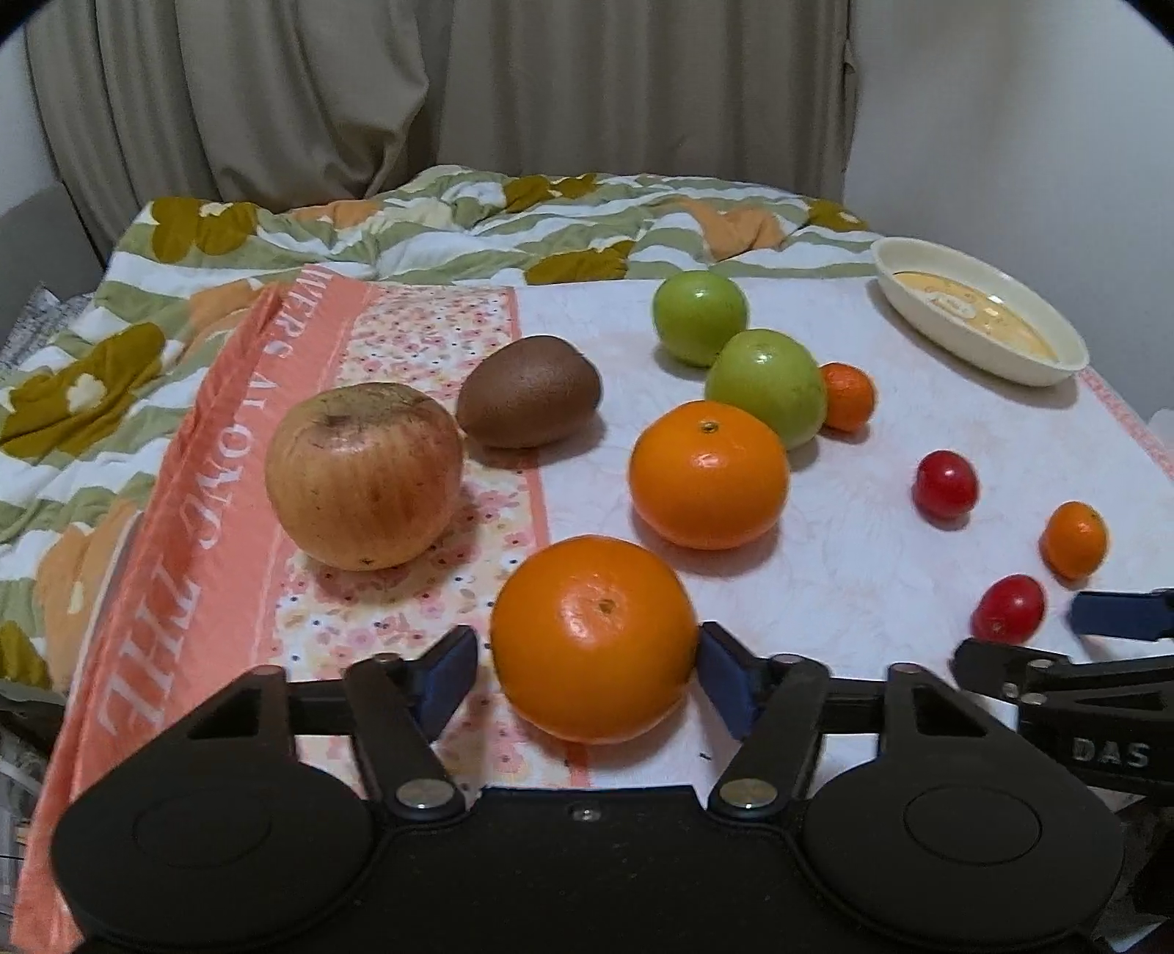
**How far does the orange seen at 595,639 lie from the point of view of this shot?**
12.7 centimeters.

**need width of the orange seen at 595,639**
5.4 centimeters.

